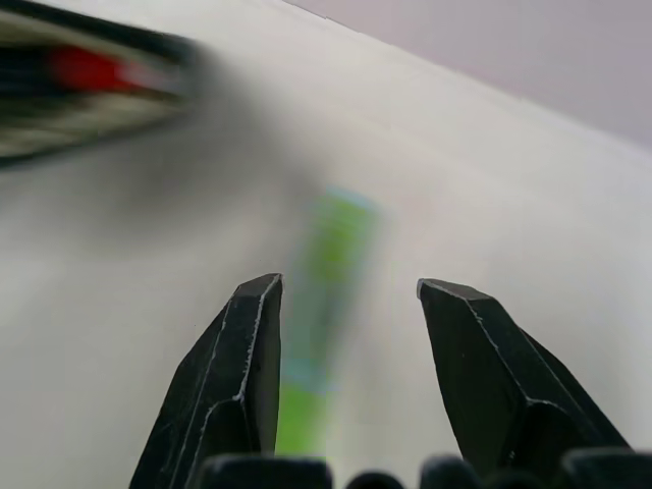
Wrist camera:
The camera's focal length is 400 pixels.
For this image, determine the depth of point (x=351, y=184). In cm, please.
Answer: 18.4 centimeters
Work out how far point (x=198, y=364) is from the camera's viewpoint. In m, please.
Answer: 0.065 meters
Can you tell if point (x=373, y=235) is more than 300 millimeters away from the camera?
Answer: No
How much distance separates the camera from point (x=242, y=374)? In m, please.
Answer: 0.062 meters
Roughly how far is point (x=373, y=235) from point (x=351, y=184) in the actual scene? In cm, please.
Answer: 2.7 centimeters
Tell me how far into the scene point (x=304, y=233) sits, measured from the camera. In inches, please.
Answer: 6.7 inches
